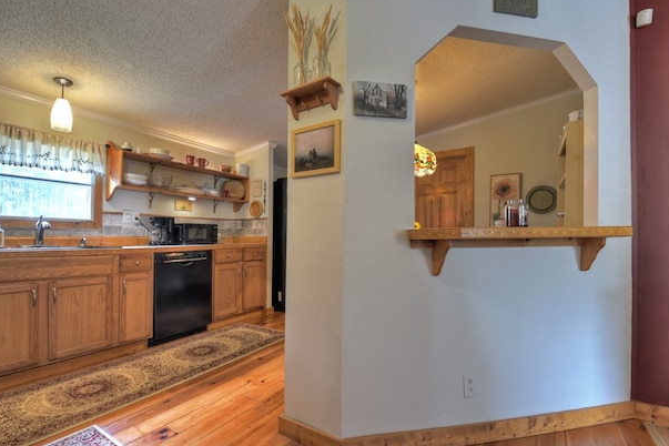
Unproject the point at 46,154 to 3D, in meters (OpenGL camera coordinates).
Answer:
(-2.52, 0.60, -2.63)

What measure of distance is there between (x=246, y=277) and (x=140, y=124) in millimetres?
2084

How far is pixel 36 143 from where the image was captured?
8.48 feet

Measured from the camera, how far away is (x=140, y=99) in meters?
2.69

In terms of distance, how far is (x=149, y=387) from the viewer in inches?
79.2

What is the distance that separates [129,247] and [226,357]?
4.23 ft

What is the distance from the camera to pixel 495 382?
1529 millimetres

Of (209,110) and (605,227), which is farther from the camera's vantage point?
(209,110)

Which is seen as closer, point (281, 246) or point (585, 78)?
point (585, 78)

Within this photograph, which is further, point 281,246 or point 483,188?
point 281,246

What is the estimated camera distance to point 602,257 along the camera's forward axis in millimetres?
1657

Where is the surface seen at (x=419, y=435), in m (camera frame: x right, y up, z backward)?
(0.40, -1.00, -1.44)

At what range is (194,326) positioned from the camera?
10.2 feet

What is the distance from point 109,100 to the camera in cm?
269

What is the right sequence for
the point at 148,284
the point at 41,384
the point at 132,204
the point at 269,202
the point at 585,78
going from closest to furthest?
the point at 585,78, the point at 41,384, the point at 148,284, the point at 132,204, the point at 269,202

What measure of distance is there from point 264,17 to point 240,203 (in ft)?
9.32

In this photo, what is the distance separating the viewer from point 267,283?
4.06 m

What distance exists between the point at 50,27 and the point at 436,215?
12.0 feet

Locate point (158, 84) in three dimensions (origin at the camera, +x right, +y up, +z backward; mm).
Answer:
(-1425, 1115, -2442)

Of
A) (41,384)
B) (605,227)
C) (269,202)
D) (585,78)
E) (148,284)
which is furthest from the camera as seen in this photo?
(269,202)

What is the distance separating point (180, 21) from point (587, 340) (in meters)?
2.86

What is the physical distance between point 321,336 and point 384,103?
114 centimetres

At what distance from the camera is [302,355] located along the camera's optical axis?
5.05ft
